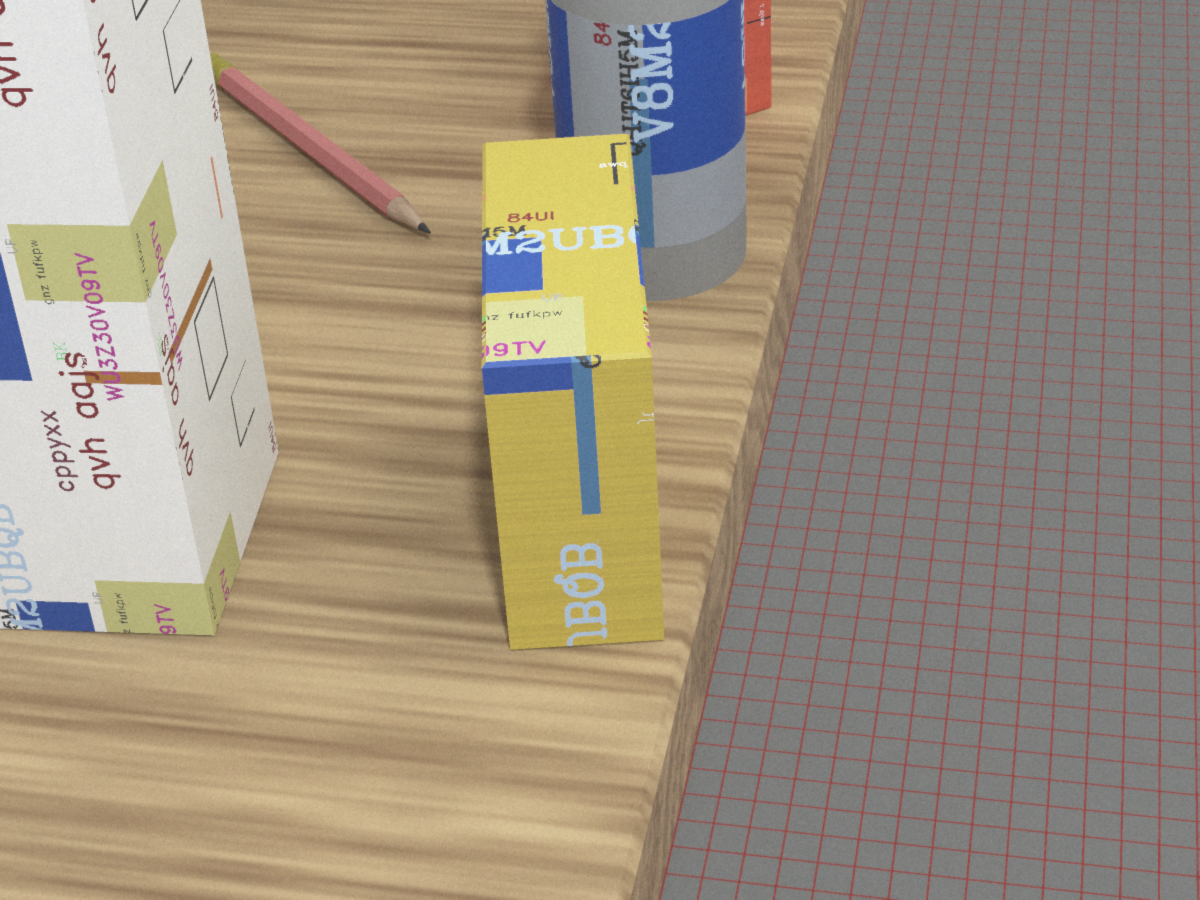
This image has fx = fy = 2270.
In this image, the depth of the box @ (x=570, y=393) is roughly 40.6 cm.
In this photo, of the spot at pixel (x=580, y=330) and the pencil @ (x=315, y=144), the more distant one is the pencil @ (x=315, y=144).
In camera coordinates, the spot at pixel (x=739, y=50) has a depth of 51.4 cm.
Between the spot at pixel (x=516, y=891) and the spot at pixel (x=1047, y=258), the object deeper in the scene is the spot at pixel (x=1047, y=258).
